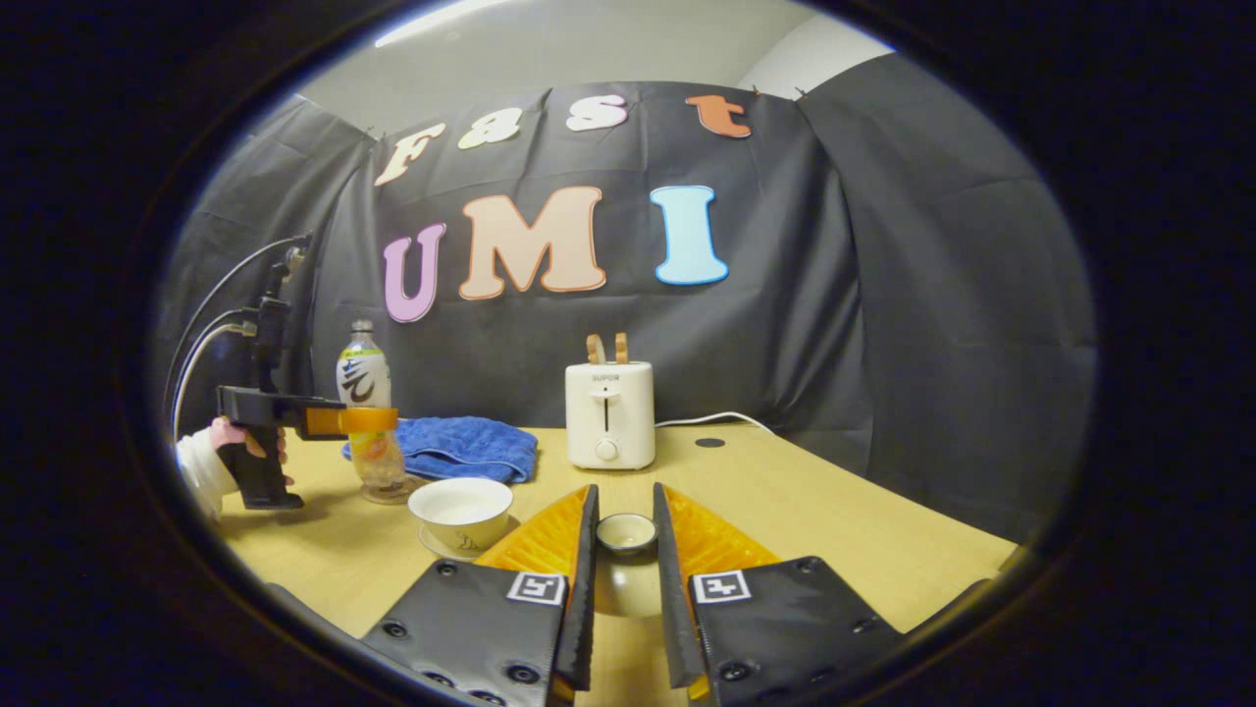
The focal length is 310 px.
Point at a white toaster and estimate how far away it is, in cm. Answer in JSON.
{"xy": [608, 386], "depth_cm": 46.9}
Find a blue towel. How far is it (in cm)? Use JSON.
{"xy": [482, 448], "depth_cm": 45.3}
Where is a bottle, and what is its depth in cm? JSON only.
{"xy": [364, 379], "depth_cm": 26.1}
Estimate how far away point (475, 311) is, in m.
0.761
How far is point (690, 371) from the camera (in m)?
0.770
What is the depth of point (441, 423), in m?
0.505
